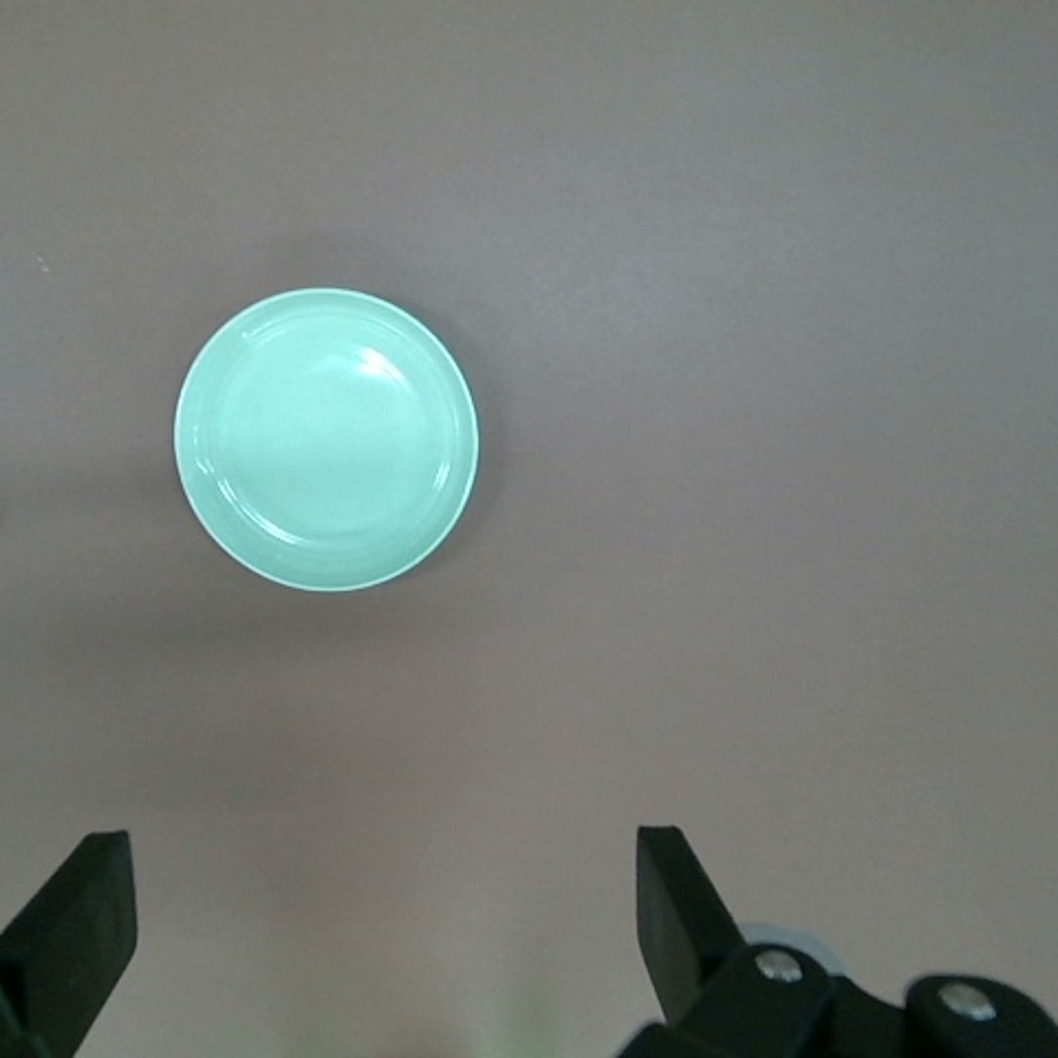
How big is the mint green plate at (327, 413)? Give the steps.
Actual span ~ 19.7 cm
Opposite edges: (175, 439), (477, 439)
Span in pixels = 477 - 175 = 302 px
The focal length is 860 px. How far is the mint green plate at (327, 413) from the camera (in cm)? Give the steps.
Distance from the camera = focal length * actual span / span in pixels = 860 * 19.7 / 302 = 56.1 cm
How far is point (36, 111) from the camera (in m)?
0.540
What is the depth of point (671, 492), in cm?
58.5
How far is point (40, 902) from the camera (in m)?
0.124
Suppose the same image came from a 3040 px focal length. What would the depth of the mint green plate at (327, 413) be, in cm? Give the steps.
Distance from the camera = focal length * actual span / span in pixels = 3040 * 19.7 / 302 = 198.3 cm
